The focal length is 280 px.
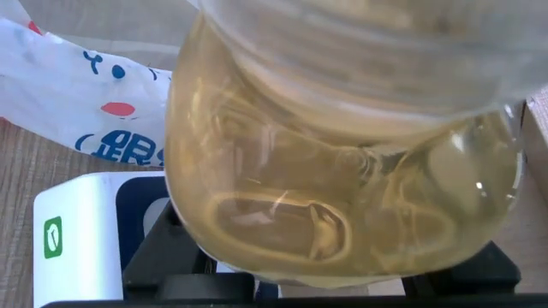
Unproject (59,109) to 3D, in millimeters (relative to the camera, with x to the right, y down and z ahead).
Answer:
(-103, -21, 134)

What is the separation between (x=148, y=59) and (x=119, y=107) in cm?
11.2

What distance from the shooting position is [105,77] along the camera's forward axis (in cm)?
12.6

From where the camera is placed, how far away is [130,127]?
0.163 metres

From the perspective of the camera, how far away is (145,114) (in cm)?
15.5

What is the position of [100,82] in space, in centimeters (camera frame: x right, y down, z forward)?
(-7.8, -3.2, 12.6)

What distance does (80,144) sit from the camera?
0.159m

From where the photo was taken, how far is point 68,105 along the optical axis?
5.25 inches

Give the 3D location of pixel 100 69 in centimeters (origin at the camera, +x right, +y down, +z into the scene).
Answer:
(-7.6, -3.7, 12.2)

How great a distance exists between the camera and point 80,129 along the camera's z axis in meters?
0.150

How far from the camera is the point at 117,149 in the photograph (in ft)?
0.573

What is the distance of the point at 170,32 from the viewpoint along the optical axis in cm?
24.7

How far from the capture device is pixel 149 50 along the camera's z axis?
239 millimetres

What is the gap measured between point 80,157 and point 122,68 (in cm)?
8.1
